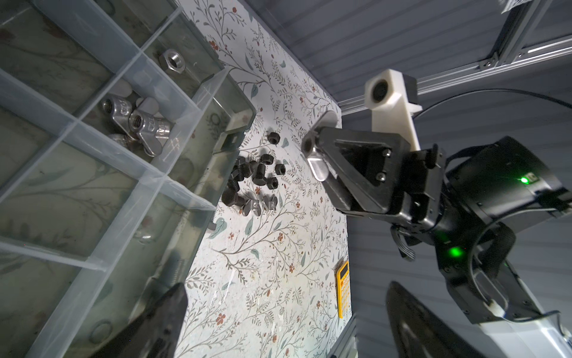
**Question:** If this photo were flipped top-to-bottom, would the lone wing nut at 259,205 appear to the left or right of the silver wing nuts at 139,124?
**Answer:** right

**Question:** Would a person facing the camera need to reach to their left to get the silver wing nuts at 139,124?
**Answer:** no

